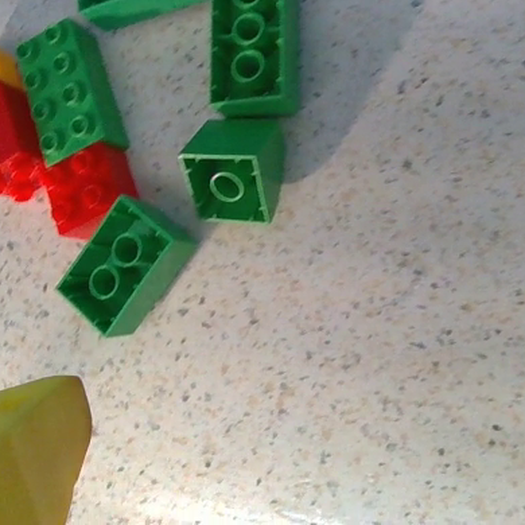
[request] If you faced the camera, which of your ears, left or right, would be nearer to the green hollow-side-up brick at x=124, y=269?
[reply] Right
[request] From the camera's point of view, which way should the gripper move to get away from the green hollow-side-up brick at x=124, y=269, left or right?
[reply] Right
